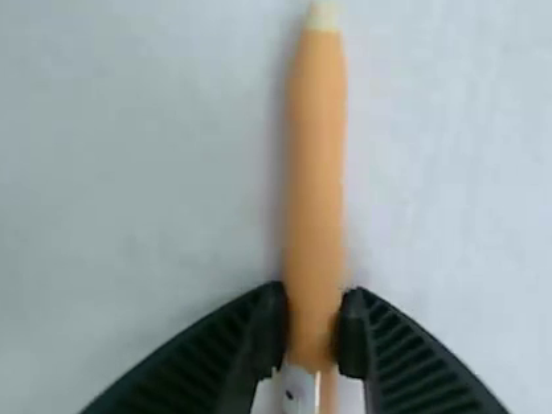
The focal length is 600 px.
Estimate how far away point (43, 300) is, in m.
0.125
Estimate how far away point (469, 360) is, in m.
0.131
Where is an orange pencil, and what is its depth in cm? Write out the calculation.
Pixel: (313, 263)
Edge pixels: (283, 262), (343, 263)
Apparent size = √((343 - 283)² + (263 - 262)²) = 60 px
Real size ≈ 1.2 cm
Depth = focal length × real size / apparent size = 600 × 1.2 / 60 = 12.0 cm
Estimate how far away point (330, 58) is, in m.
0.113
